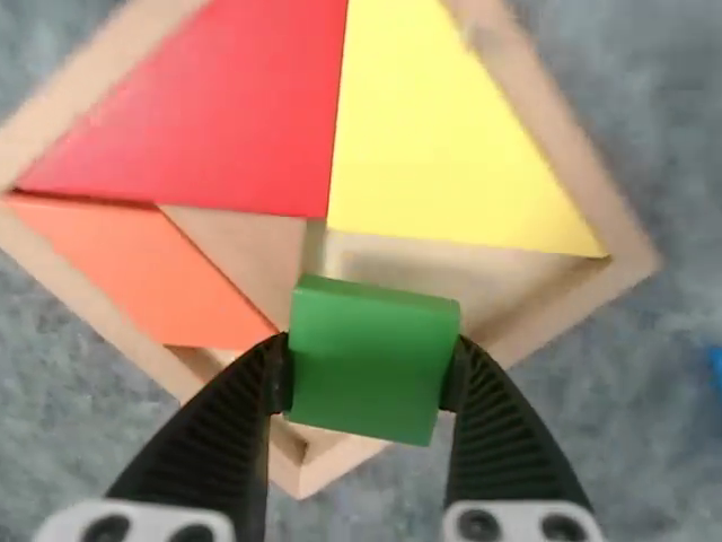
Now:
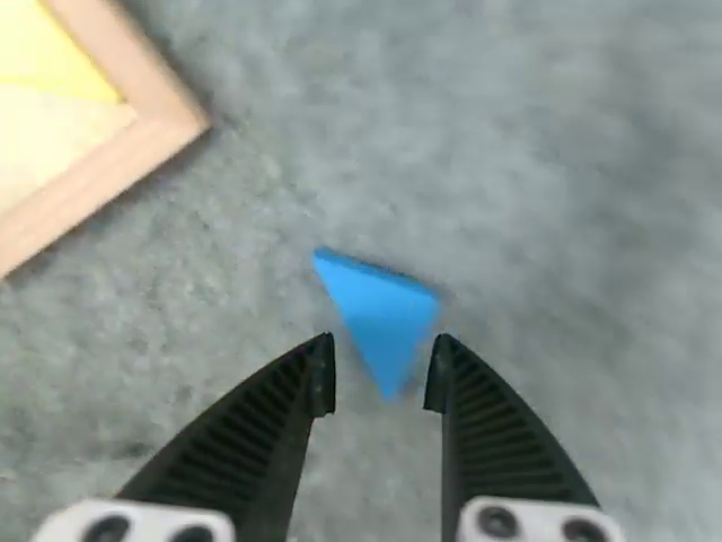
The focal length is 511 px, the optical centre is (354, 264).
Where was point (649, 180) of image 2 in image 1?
out of view
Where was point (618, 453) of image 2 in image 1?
out of view
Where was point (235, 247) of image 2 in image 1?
[634, 349]
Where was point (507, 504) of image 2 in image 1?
on the gripper
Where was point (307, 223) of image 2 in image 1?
[702, 325]
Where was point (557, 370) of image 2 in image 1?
out of view
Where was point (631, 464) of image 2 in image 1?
out of view
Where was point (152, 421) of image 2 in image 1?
hidden
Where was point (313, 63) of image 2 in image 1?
out of view
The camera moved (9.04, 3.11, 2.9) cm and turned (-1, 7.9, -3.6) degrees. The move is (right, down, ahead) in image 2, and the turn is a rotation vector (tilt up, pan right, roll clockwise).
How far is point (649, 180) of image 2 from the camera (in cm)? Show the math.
Same point in image 1: out of view, so can't triangulate
Depth by eye ≈ 14.1 cm
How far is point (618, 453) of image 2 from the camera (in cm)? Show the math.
Same point in image 1: out of view, so can't triangulate
Depth by eye ≈ 18.4 cm
